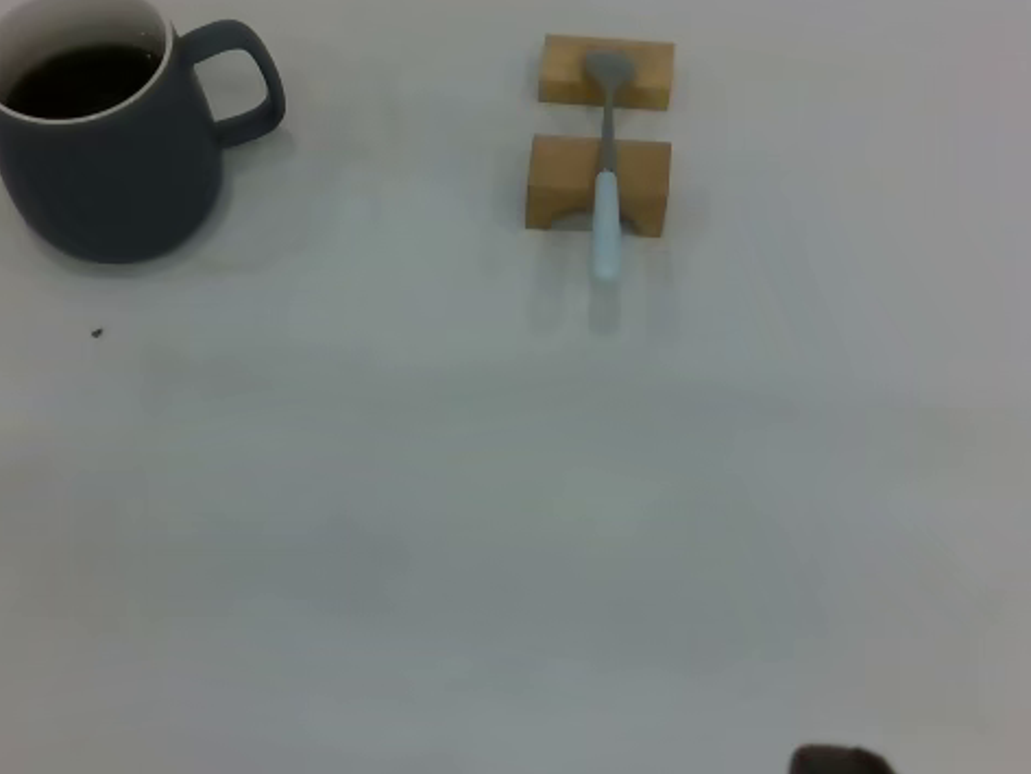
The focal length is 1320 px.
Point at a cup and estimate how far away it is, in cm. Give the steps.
Location: (114, 186)
Edge pixels: (24, 218), (172, 29)
Apparent size = √((172 - 24)² + (218 - 29)²) = 240 px
Actual size ≈ 10.5 cm
Distance = focal length · actual size / apparent size = 1320 · 10.5 / 240 = 57.8 cm
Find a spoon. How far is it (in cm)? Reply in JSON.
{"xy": [609, 66], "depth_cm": 61.6}
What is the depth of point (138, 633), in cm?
50.1
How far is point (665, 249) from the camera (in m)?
0.582
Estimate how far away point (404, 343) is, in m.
0.562
